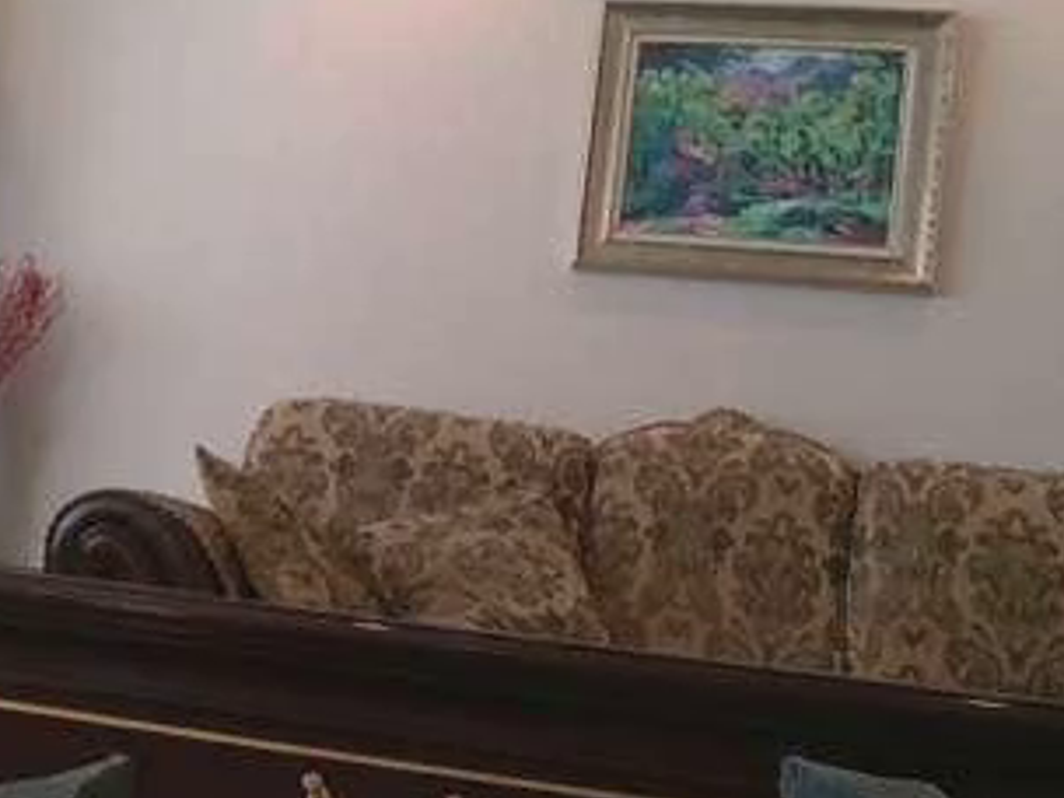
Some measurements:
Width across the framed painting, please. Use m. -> 0.80 m
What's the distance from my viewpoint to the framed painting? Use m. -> Depth: 3.20 m.
